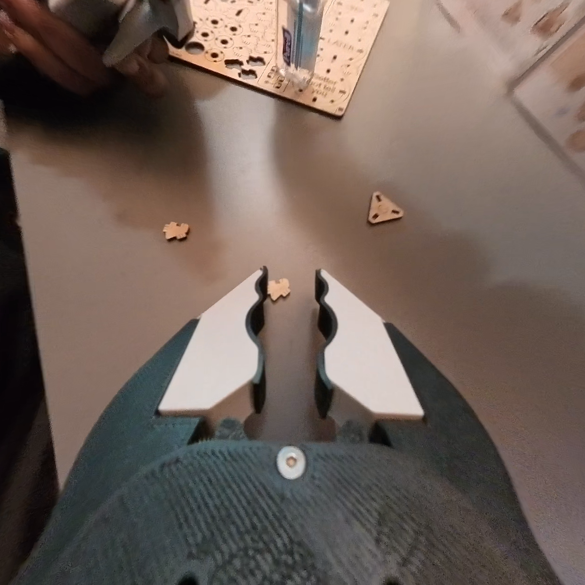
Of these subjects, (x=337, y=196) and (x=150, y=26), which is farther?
(x=337, y=196)

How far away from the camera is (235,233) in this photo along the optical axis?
181 mm

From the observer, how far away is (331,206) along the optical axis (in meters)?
0.194

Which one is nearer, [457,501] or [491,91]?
[457,501]

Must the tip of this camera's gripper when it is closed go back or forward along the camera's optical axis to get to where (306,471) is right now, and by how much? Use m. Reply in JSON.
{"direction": "back", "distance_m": 0.104}

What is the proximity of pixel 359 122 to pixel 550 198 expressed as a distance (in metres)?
0.177

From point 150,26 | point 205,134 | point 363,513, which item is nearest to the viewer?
point 363,513

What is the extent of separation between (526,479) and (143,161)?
1.105ft

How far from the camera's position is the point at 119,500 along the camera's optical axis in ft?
0.146

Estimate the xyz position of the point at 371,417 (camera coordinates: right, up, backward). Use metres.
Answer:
(0.020, -0.032, -0.063)

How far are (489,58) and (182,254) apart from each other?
14.31 inches

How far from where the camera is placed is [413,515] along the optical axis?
0.141 ft

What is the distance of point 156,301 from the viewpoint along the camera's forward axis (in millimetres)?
163

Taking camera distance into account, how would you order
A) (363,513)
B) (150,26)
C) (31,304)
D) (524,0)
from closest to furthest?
(363,513)
(150,26)
(31,304)
(524,0)

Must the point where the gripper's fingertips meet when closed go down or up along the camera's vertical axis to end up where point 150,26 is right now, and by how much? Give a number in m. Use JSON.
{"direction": "up", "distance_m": 0.132}

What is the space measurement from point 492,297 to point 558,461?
4.15 inches

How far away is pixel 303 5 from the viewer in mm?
176

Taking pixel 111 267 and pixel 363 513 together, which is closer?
pixel 363 513

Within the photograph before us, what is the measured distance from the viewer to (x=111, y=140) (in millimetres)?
196

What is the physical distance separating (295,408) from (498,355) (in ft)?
0.470

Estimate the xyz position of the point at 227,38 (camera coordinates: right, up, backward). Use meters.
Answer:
(-0.062, 0.242, -0.235)

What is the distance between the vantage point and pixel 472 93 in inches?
9.57

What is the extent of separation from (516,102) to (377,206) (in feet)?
0.665

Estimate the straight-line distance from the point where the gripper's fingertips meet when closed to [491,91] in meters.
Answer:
0.289

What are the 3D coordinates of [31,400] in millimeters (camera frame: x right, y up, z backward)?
(-168, -69, -158)

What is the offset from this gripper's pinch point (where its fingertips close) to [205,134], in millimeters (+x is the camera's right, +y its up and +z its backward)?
(-72, 118, -52)

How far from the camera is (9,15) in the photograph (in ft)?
0.467
